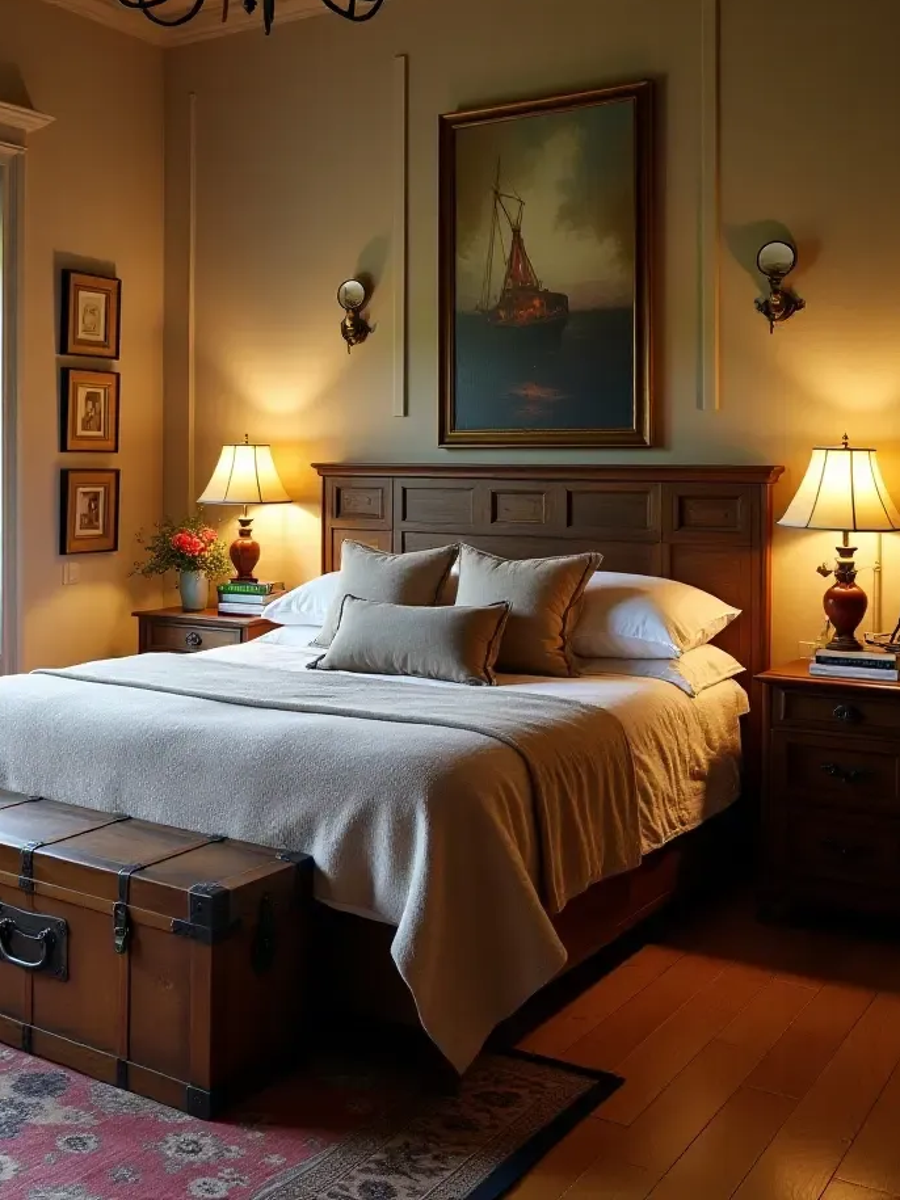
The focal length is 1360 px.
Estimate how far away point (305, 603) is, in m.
4.965
